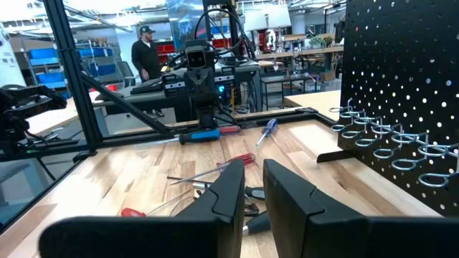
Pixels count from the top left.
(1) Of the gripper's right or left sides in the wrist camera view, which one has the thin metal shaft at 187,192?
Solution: Left
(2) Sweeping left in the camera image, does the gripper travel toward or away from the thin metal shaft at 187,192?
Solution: Toward
